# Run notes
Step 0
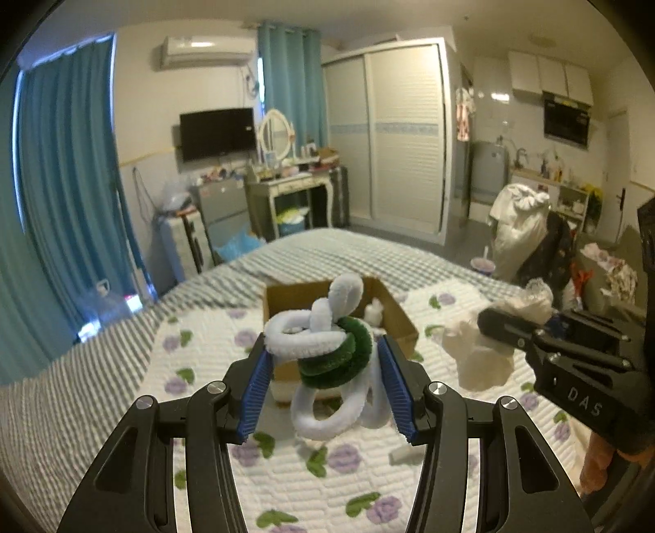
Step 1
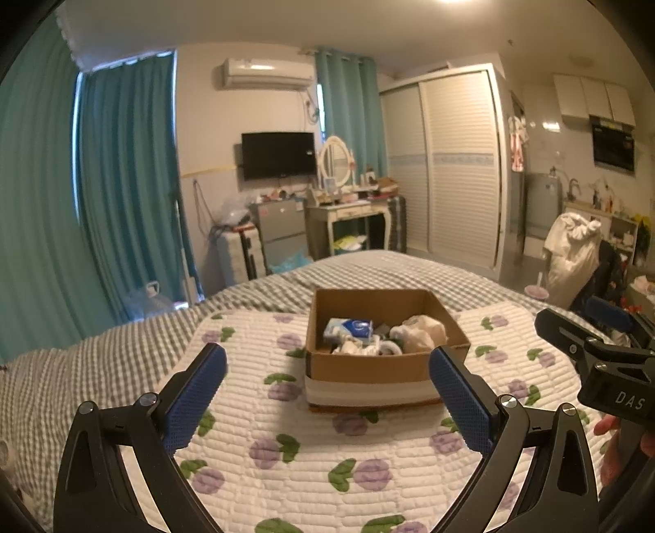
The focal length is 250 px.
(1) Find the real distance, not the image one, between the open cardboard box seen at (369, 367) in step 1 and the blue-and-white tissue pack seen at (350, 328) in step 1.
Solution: My estimate is 0.12 metres.
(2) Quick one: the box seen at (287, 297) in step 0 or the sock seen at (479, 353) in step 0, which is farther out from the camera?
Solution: I think the box.
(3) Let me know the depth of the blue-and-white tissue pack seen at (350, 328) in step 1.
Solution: 0.40 metres, roughly.
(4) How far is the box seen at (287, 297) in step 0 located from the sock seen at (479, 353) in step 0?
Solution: About 0.37 metres apart.
